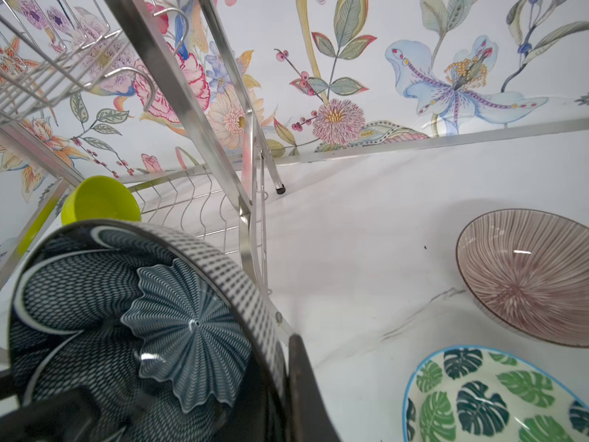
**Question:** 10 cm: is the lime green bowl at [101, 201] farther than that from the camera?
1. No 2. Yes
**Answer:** 2

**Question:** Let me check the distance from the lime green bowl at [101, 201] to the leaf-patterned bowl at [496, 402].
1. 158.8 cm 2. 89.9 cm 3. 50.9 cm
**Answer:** 3

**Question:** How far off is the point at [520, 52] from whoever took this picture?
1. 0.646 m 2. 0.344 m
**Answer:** 2

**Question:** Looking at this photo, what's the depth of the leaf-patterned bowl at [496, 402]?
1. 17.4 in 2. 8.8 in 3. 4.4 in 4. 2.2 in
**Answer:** 2

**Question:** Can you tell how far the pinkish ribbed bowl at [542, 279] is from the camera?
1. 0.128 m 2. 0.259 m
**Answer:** 2

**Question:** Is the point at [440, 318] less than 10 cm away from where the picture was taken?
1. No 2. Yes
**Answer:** 1

